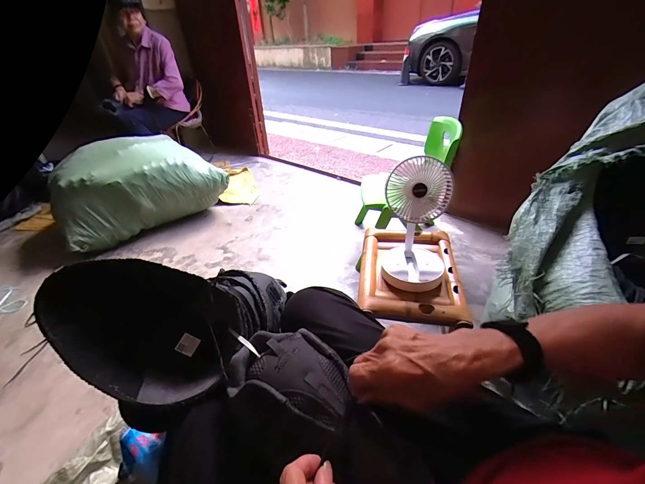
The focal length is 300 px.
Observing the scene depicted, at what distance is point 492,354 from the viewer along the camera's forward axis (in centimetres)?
28.3

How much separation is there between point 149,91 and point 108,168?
2.954 ft

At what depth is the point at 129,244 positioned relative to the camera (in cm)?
146.1

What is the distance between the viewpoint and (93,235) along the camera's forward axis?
1.368 metres

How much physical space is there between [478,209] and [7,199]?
283.1cm

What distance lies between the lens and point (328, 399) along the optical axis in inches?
12.22

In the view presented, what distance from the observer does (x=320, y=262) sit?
4.229 ft

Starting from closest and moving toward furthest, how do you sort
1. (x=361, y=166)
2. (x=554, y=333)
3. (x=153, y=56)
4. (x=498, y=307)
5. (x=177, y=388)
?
(x=554, y=333) < (x=177, y=388) < (x=498, y=307) < (x=153, y=56) < (x=361, y=166)

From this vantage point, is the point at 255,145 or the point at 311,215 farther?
the point at 255,145

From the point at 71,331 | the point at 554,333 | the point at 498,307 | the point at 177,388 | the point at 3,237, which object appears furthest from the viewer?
the point at 3,237

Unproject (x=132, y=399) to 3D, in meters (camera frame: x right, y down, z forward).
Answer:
(-0.224, 0.186, 0.357)

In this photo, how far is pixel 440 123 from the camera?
47.66 inches

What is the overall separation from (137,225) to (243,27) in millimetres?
1525

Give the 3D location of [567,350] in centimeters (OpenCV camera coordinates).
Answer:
(23.5, 10.4, 29.0)

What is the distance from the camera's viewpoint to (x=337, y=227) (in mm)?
1523

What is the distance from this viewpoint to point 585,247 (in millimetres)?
569

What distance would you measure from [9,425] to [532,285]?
4.499 ft

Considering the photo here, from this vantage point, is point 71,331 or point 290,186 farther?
point 290,186

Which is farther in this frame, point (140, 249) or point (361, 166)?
point (361, 166)

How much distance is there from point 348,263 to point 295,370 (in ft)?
3.229

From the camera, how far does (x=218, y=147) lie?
8.591 feet

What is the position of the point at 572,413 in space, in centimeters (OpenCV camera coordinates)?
(40.3, 27.6, 48.6)

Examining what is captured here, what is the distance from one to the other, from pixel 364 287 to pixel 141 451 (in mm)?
572
